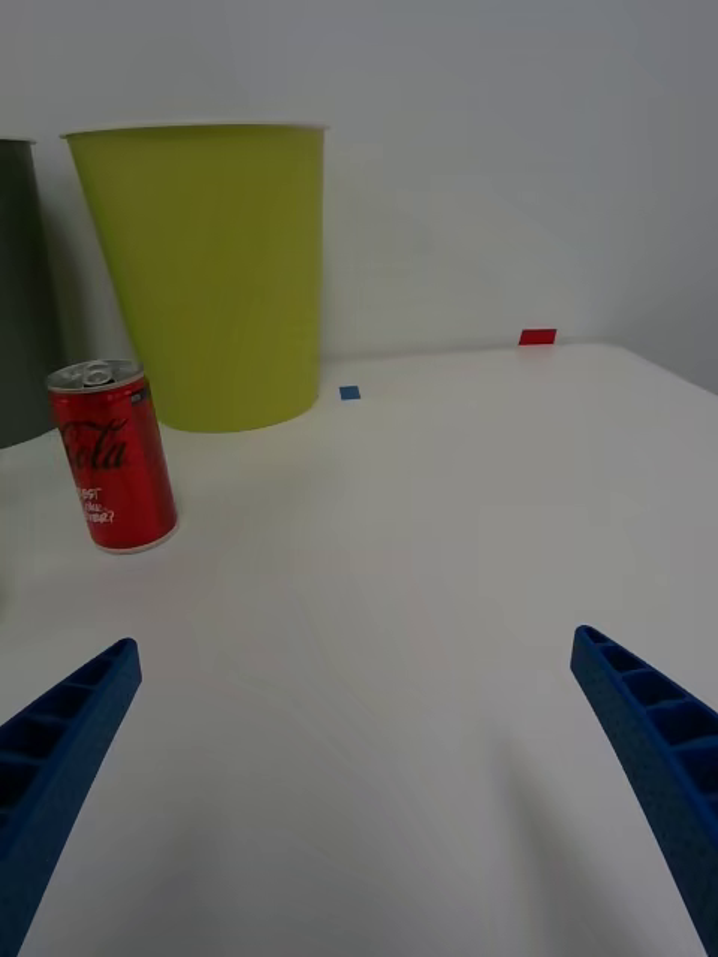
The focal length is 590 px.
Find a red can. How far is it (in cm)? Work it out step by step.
Pixel: (112, 456)
Opposite edges: (92, 363), (138, 549)
Apparent size = sqrt((138 - 92)^2 + (549 - 363)^2) = 192 px
Actual size: about 11.2 cm
Depth = focal length * actual size / apparent size = 590 * 11.2 / 192 = 34.4 cm
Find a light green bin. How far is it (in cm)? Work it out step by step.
Pixel: (210, 271)
Opposite edges: (192, 126), (192, 431)
Apparent size = 431 - 126 = 305 px
Actual size: about 23.1 cm
Depth = focal length * actual size / apparent size = 590 * 23.1 / 305 = 44.7 cm
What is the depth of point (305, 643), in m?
0.282
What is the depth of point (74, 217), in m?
0.555
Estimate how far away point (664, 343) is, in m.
0.726
